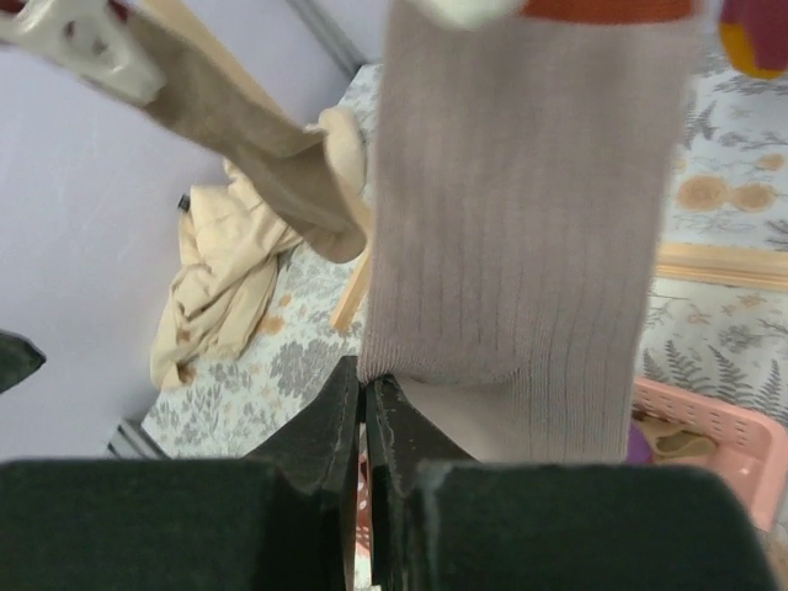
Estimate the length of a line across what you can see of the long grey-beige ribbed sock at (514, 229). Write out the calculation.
Real size ≈ 7.7 cm
Edge pixels: (376, 214), (655, 245)
Size in the image = √((655 - 376)² + (245 - 214)²) = 281 px
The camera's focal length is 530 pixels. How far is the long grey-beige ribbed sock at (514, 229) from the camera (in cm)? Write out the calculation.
Depth = focal length · real size / size in the image = 530 · 7.7 / 281 = 14.5 cm
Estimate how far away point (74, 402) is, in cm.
79.2
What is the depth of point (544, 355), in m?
0.15
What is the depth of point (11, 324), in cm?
70.9
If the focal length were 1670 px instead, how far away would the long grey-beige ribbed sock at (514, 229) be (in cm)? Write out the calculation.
Depth = focal length · real size / size in the image = 1670 · 7.7 / 281 = 45.8 cm
